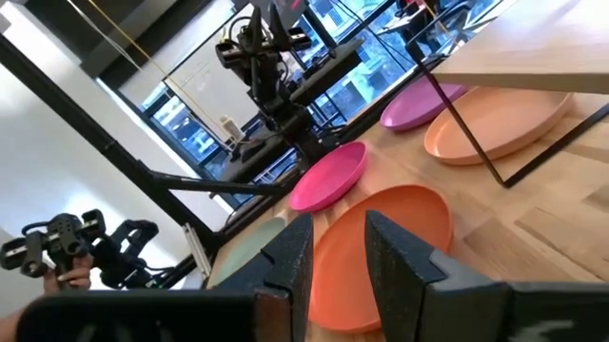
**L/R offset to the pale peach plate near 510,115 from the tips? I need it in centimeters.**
Roughly 25.7 centimeters right.

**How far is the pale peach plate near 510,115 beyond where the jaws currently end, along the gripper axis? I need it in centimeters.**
Roughly 31.5 centimeters.

